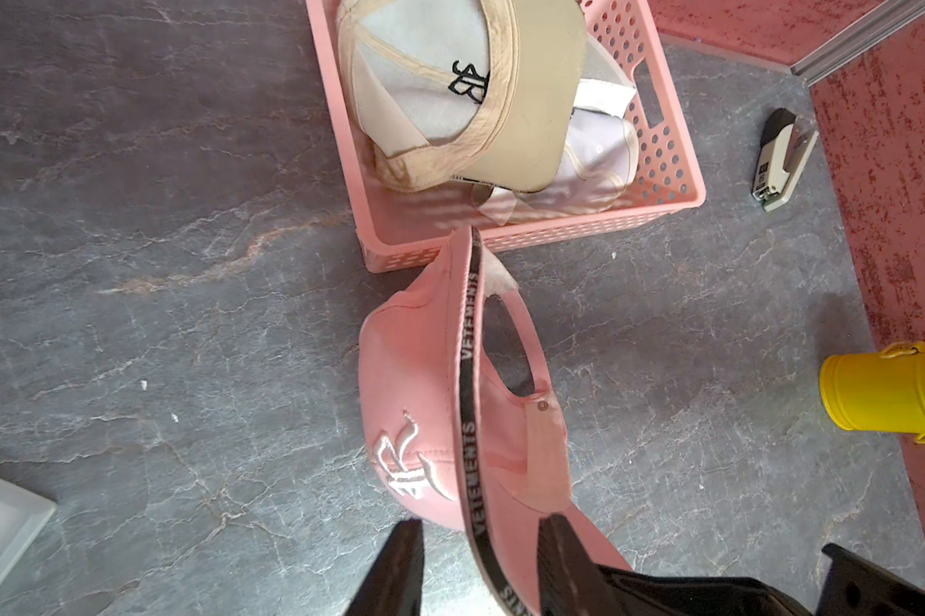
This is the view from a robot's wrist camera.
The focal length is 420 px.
Question: Give the lateral move that would center the gripper on the pink perforated plastic basket at (x=404, y=223). [cm]
Answer: Left by 7 cm

Question: How far does the camera sit from the pink perforated plastic basket at (x=404, y=223), in cm?
Answer: 38 cm

